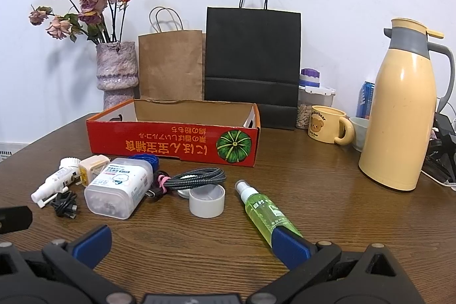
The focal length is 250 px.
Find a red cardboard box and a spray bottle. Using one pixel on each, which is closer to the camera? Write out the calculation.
Red cardboard box: pixel (194, 131), depth ~ 41.0 cm
Spray bottle: pixel (266, 216), depth ~ 25.2 cm
Depths: 25.2 < 41.0
Closer: spray bottle
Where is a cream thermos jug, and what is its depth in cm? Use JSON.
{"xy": [389, 164], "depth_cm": 33.3}
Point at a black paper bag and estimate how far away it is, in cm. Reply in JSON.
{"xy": [251, 48], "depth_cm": 57.0}
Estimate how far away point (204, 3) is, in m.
0.63
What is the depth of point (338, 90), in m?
0.66
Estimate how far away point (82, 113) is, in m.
0.88
